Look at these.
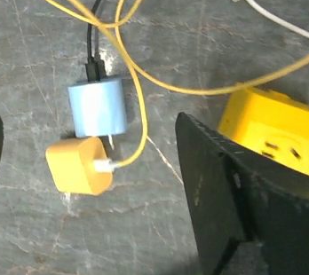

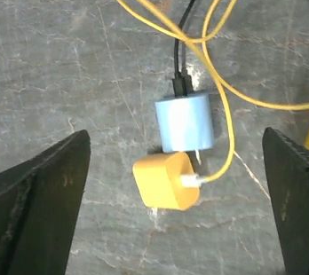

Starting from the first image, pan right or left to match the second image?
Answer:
left
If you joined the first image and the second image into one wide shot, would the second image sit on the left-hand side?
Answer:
yes
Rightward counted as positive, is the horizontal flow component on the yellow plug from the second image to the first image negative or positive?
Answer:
negative
